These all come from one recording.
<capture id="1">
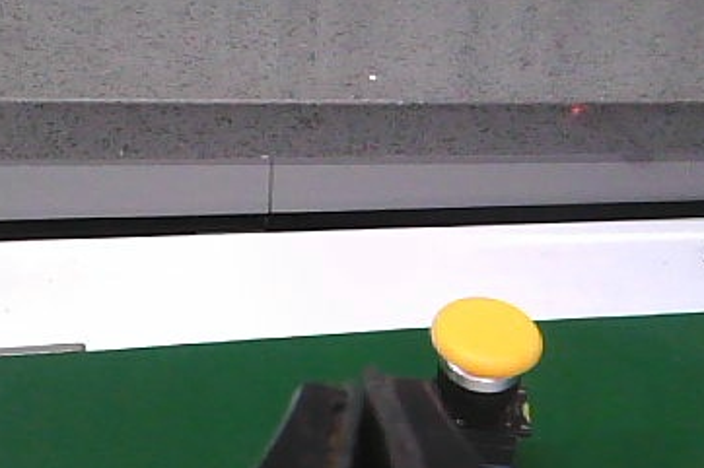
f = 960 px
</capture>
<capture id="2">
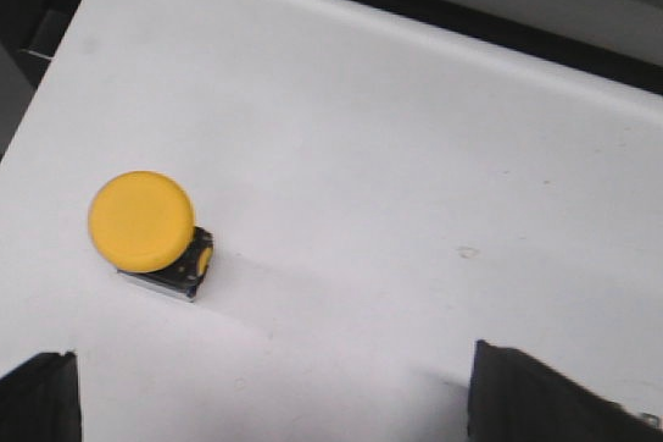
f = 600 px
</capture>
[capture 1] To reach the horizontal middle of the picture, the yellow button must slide left.
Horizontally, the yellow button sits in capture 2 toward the left.
